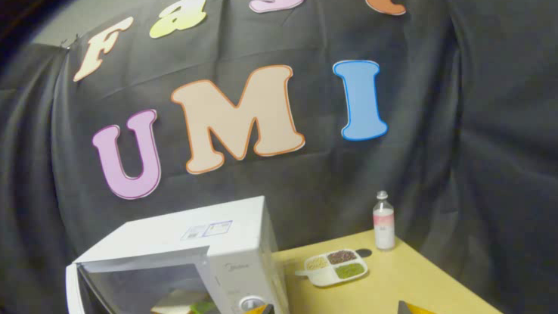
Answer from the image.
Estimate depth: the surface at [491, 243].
about 53.6 centimetres
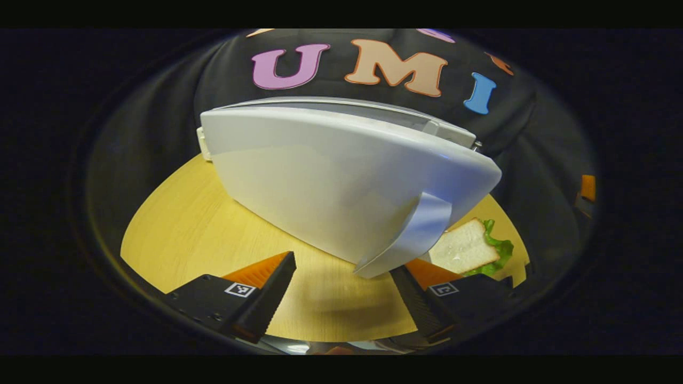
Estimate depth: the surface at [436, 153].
about 7.2 centimetres
